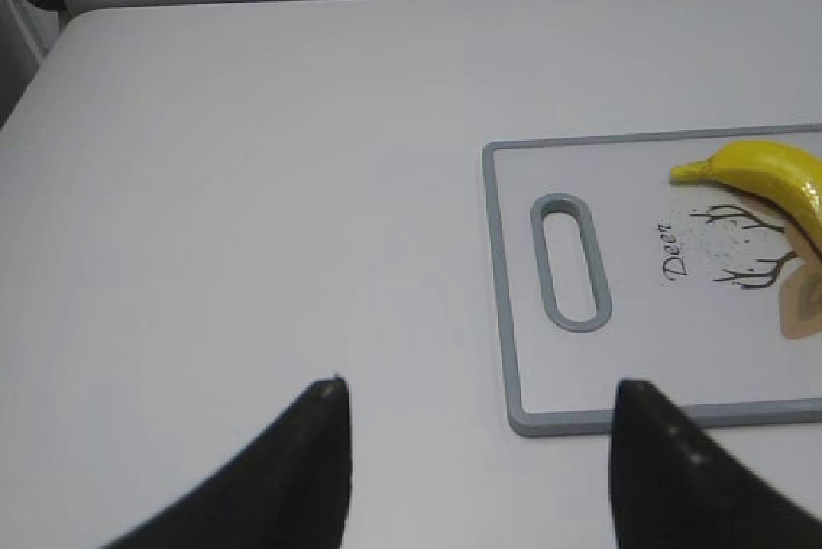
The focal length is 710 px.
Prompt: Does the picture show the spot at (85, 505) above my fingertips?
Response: No.

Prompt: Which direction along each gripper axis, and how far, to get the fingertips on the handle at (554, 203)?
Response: 5.5 centimeters to the right, 6.7 centimeters down, 35.1 centimeters forward.

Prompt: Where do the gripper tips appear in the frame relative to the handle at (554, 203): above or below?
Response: Below.

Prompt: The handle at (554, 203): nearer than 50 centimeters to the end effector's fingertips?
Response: Yes.

